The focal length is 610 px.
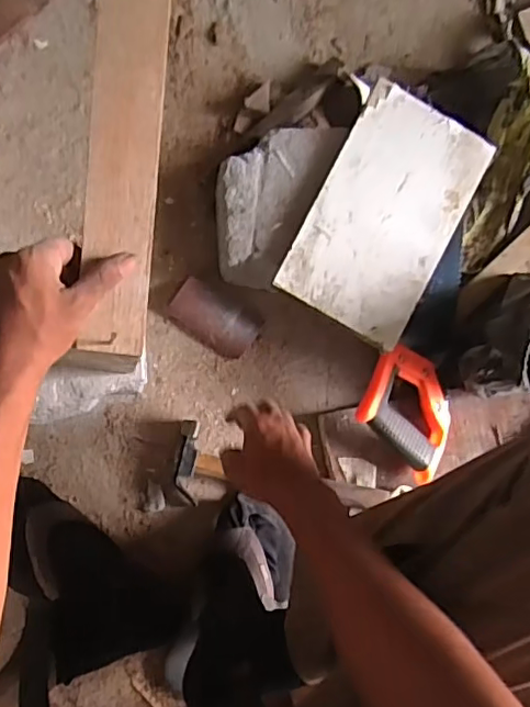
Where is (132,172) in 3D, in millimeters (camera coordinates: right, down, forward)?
(-103, -133, 492)

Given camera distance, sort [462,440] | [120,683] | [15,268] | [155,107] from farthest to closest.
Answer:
[462,440]
[120,683]
[155,107]
[15,268]

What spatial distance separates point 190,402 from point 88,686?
35.3 cm

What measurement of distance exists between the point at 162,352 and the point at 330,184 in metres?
0.252

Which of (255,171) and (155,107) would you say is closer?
(155,107)

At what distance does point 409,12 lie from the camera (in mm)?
831

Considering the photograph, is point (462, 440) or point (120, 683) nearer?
point (120, 683)

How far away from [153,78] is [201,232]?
264 mm

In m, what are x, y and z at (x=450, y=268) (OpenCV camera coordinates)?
(0.211, -0.090, 0.766)

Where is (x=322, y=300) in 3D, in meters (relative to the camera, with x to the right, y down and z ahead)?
(0.057, -0.050, 0.675)

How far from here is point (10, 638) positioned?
18.23 inches

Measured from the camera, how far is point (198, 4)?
2.544ft

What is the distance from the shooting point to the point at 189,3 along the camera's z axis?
2.533 feet

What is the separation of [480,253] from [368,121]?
21.7 cm

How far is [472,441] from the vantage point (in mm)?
753

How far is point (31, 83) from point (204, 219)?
0.237 m

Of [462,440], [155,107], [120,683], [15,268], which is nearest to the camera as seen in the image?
[15,268]

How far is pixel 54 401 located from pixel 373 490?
37.1 cm

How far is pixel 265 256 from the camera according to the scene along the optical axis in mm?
688

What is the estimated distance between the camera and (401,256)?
2.293ft

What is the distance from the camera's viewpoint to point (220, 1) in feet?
2.566

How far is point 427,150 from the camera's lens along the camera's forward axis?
72.4 cm

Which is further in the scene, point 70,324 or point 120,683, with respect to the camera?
point 120,683
